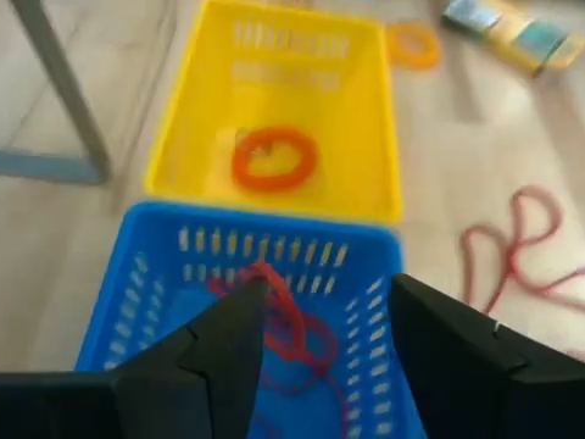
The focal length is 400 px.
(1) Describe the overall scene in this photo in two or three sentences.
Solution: A blurry view from a gripper shows two plastic baskets, one blue and one yellow, on a light surface. Red cord-like items lie in and beside the blue basket, and an orange ring sits in the yellow one. Another orange ring-shaped item and a colourful object are near the top right.
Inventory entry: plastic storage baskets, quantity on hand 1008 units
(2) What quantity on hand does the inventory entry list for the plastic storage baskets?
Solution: 1008 units
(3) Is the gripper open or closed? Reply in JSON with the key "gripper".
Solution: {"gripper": "open"}
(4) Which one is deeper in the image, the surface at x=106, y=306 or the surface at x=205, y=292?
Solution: the surface at x=205, y=292
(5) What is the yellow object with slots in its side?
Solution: A plastic basket
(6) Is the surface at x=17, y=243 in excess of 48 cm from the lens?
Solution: no
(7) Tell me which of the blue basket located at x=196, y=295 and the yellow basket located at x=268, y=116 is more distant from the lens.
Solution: the yellow basket
